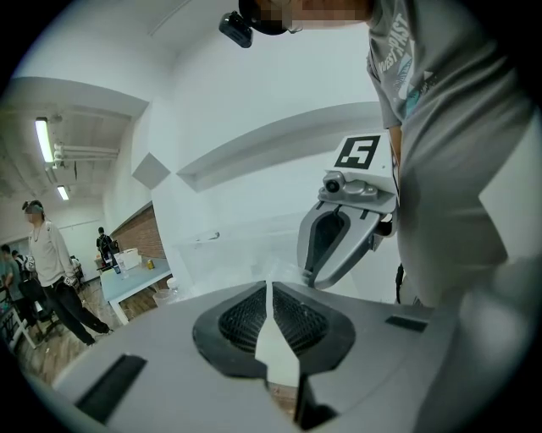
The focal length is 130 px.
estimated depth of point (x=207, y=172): 843mm
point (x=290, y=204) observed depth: 689mm
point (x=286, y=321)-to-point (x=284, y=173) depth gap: 592mm
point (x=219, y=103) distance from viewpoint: 545mm
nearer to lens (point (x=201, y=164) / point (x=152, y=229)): point (x=201, y=164)
